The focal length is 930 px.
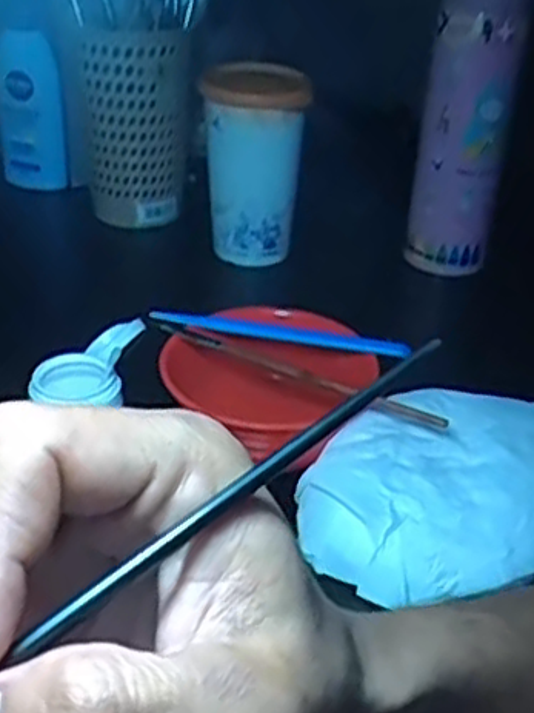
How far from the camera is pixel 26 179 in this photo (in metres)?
0.791

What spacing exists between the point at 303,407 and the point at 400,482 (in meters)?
0.087

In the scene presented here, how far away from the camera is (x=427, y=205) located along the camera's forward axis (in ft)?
2.206

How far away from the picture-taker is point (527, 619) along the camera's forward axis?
0.899ft

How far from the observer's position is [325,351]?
0.501m

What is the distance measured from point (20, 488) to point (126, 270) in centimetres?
67.1

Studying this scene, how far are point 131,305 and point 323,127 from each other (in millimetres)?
234

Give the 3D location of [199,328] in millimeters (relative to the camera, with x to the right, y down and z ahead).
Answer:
(-36, -14, 502)

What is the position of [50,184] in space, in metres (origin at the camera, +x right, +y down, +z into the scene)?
(-0.177, -0.140, 0.792)

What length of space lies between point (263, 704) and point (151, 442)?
0.058m

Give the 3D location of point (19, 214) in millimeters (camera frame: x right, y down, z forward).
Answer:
(-218, -123, 851)

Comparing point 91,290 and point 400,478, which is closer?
point 400,478

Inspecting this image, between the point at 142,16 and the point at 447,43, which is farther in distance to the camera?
the point at 142,16

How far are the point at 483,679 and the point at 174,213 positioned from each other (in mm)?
542

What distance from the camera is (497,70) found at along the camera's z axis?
61.9cm

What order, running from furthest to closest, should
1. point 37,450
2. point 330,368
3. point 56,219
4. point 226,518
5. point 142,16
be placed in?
point 56,219 → point 142,16 → point 330,368 → point 226,518 → point 37,450

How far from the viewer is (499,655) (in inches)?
10.10

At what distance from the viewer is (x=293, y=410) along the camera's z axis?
0.499 metres

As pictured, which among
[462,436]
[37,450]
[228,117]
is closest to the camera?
[37,450]

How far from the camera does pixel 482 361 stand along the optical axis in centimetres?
87.1

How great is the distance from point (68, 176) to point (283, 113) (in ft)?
0.801

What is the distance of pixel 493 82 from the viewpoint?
62.3cm
